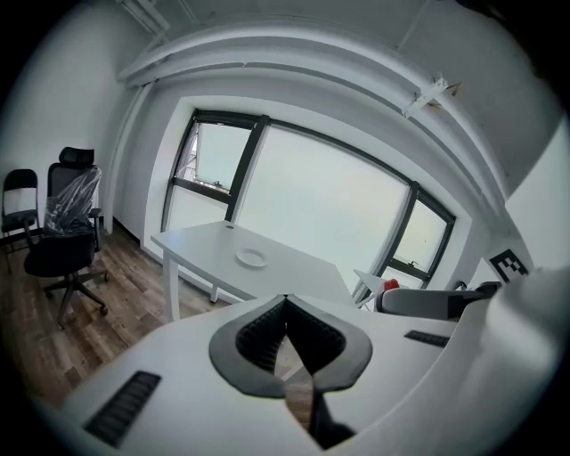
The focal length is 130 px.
Prompt: For this image, determine the depth of the surface at (198,197).
Response: about 1.30 m

Prompt: Which has more distance from the camera: the surface at (380,273) or the surface at (177,219)?
Response: the surface at (177,219)

Prompt: Is it the surface at (387,127) or the surface at (179,181) that's closer to the camera?
Response: the surface at (387,127)

Prompt: At what distance from the camera does the surface at (343,172) appear?
Response: about 1.14 m

Prompt: Say the depth of the surface at (211,208).
Response: about 1.30 m

